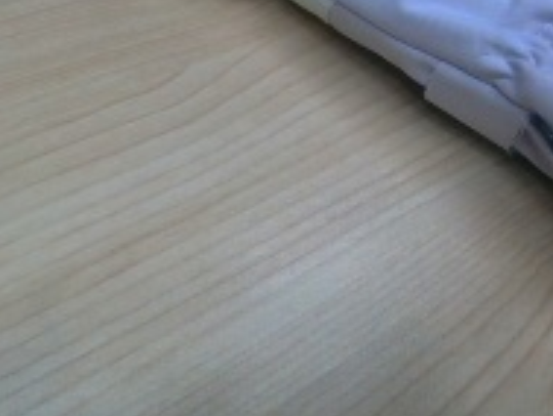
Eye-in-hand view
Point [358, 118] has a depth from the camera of 7 inches.
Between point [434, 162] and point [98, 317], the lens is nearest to point [98, 317].
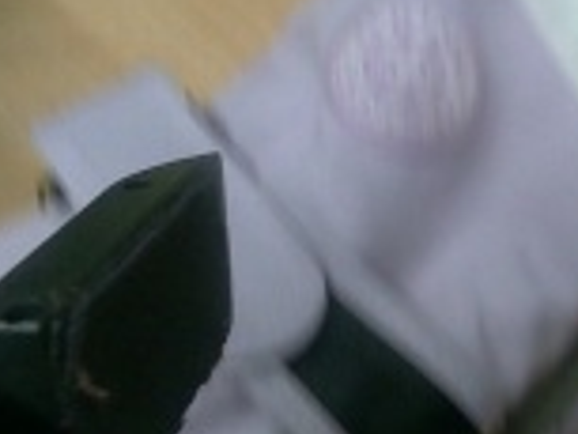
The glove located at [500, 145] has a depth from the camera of 6 inches.
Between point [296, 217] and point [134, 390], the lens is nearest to point [134, 390].
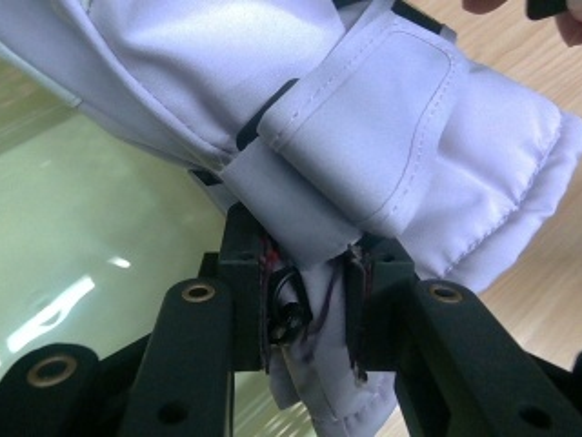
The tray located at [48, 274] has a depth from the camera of 9 inches.
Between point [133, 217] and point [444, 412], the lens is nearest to point [444, 412].
